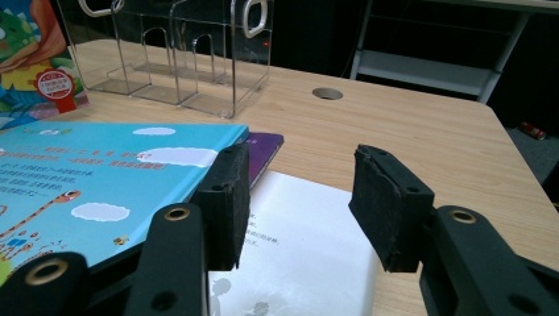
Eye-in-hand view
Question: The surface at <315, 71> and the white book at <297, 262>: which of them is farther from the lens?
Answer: Farther: the surface at <315, 71>

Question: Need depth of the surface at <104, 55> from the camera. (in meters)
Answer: The depth is 0.398 meters.

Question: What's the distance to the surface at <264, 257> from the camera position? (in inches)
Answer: About 6.2 inches.

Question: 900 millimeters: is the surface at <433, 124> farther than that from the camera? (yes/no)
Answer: no

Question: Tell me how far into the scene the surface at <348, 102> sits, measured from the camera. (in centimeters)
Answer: Close to 43.7 centimeters.

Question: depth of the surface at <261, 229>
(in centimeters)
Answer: It's 17.2 centimeters away.

